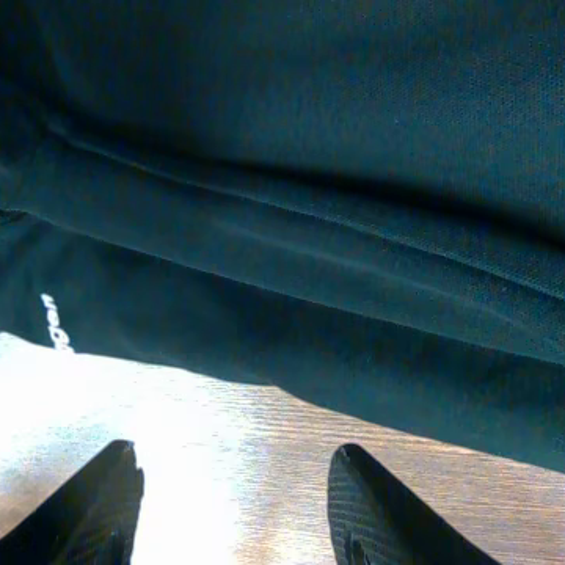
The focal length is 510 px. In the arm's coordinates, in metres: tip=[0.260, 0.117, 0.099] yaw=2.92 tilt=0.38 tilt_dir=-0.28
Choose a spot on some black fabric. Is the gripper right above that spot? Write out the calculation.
Black fabric: at (379, 204)
Spot straight below the gripper: (326, 297)
Offset right in the image ≈ 0.013 m
Offset up in the image ≈ 0.033 m
Image right, in the arm's axes = (cos(yaw), sin(yaw)) = (cos(2.92), sin(2.92)) = (-0.976, 0.220)
Image up, in the arm's axes = (-sin(yaw), cos(yaw)) = (-0.220, -0.976)
Move = offset right * image right + offset up * image up = 0.013 * (-0.976, 0.220) + 0.033 * (-0.220, -0.976) = (-0.020, -0.029) m
Goal = tip + move = (0.260, 0.117) + (-0.020, -0.029) = (0.240, 0.088) m
Length of the move = sqrt((-0.020)^2 + (-0.029)^2) = 0.035 m
Lined up (within 0.02 m)? 0.035 >= 0.02, so no
